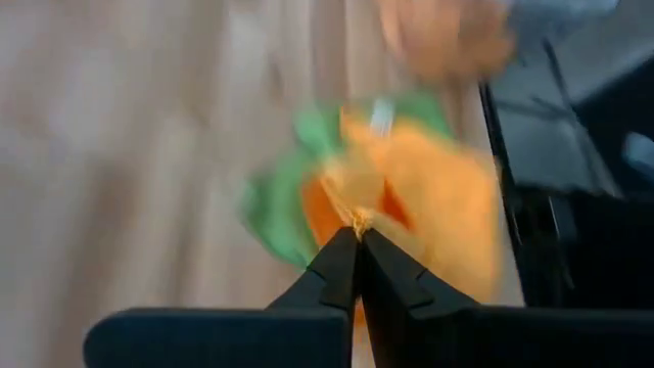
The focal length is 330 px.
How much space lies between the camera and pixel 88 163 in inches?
9.77

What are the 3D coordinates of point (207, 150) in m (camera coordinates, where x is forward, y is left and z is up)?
(0.281, 0.103, 0.031)

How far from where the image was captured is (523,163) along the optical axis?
1.300ft

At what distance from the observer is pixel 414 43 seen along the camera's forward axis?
0.37 m

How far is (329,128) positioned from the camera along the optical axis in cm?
29.0

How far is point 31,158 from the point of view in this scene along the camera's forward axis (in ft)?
0.78

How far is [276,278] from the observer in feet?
0.86

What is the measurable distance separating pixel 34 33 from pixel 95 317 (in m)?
0.24

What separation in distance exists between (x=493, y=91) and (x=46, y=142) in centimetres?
46.9

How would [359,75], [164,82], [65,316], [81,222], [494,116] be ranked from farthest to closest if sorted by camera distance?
[494,116] → [359,75] → [164,82] → [81,222] → [65,316]

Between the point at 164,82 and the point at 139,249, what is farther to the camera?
the point at 164,82

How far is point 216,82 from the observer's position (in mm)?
307

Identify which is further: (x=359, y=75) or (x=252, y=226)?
(x=359, y=75)

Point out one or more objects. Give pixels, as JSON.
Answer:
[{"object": "orange towel", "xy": [360, 217]}]

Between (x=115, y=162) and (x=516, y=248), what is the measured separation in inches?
15.00

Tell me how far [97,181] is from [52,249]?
54 mm

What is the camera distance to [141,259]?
237mm

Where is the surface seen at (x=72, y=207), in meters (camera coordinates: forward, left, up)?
(0.235, 0.185, -0.014)
